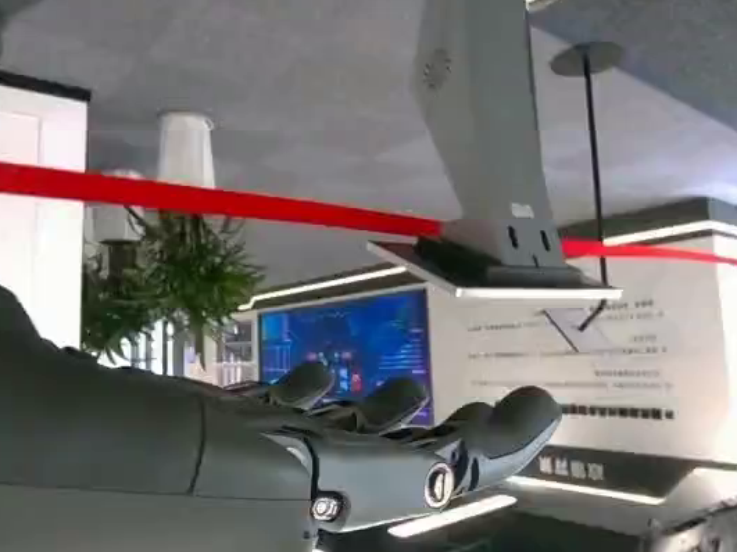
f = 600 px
| far object pixel (647,96) vs pixel (161,63) | pixel (647,96) |
| distance camera to pixel (67,279) | 7.9 ft |
| camera depth of pixel (557,357) | 18.3 ft |
| estimated depth of pixel (374,128) | 10.1 ft |
| closest between pixel (439,50) and pixel (583,49) | pixel (439,50) |
